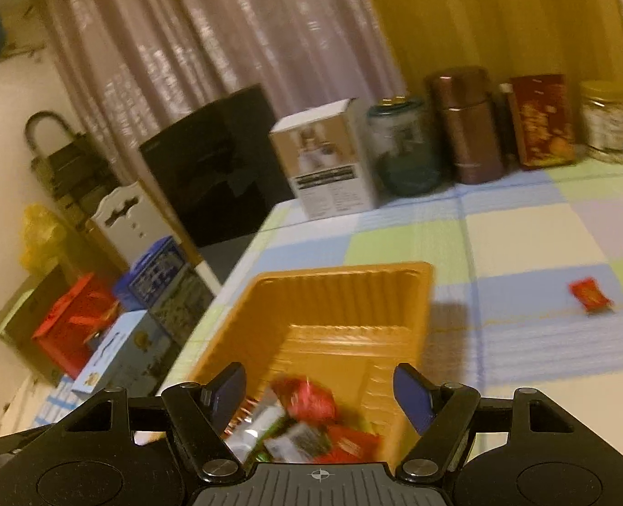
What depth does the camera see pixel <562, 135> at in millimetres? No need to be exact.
440
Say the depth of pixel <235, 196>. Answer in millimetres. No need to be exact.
894
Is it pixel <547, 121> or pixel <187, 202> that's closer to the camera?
pixel <547, 121>
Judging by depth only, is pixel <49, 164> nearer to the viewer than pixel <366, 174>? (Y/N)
N
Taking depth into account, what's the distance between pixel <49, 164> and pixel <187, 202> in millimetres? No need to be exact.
1466
